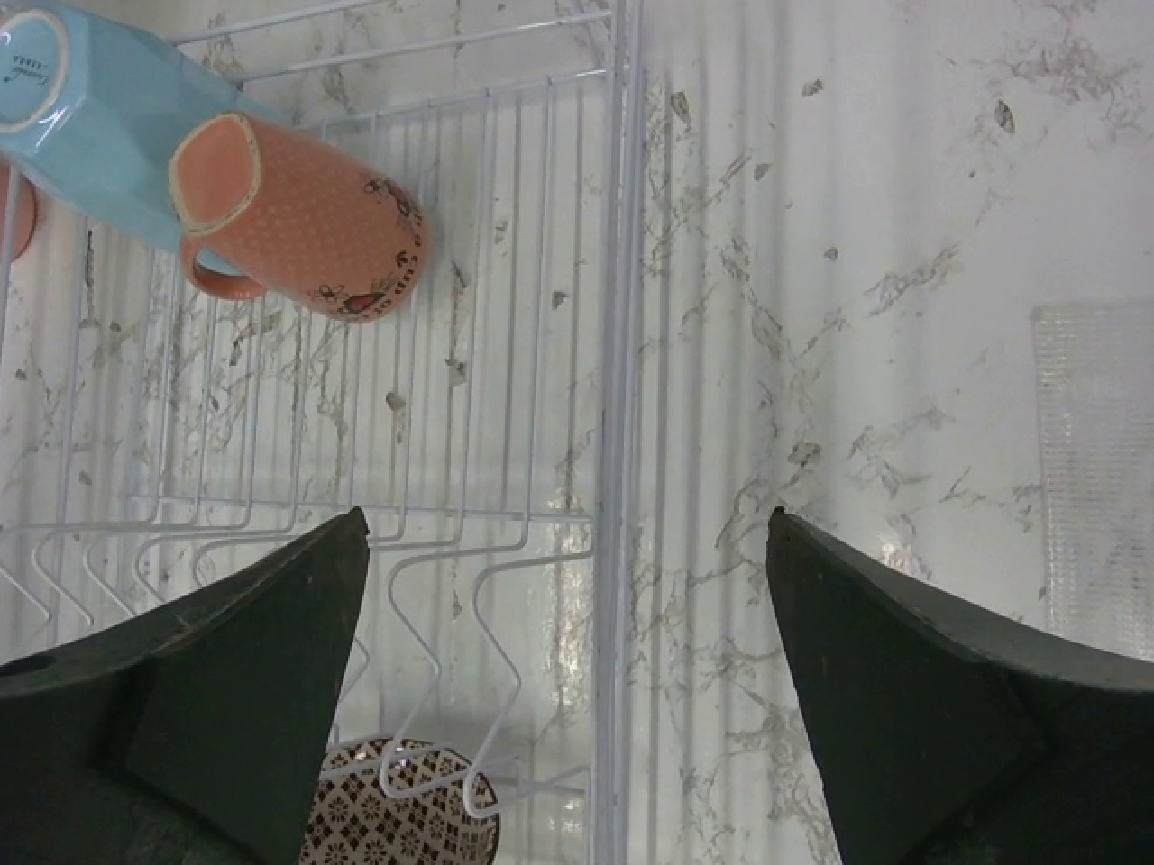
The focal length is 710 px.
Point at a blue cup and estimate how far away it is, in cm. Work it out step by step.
Pixel: (101, 100)
Opposite edges: (52, 196), (155, 36)
Apparent span = sqrt((155 - 52)^2 + (196 - 36)^2) = 190 px
Actual span: about 7.3 cm
Distance from the camera = focal length * actual span / apparent span = 710 * 7.3 / 190 = 27.3 cm
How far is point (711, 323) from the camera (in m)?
0.300
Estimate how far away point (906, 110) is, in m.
0.282
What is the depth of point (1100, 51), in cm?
26.2
